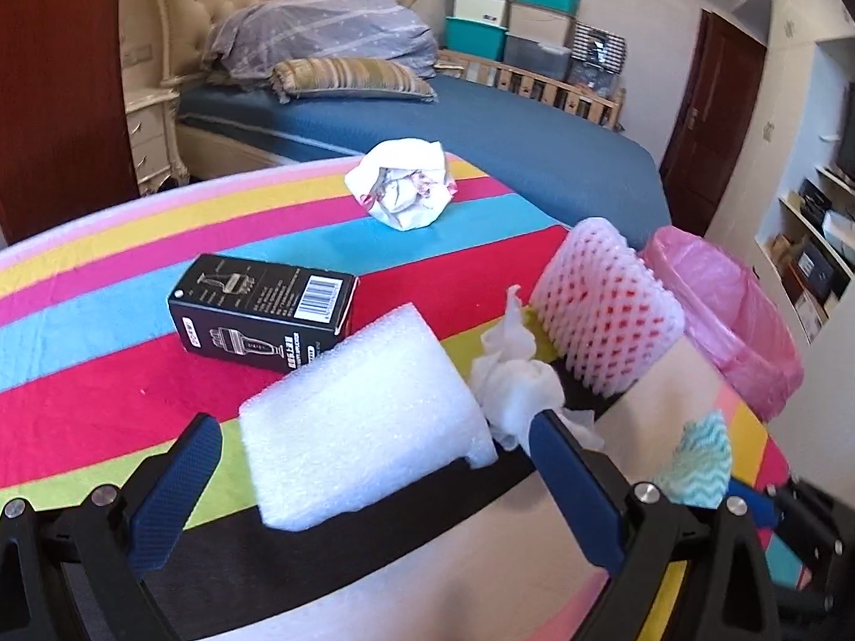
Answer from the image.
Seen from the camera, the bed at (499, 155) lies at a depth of 84.3 cm.
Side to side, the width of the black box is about 5.1 cm.
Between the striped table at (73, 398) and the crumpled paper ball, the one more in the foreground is the striped table.
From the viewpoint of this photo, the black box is 15.6 cm away.
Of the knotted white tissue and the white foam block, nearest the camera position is the white foam block.
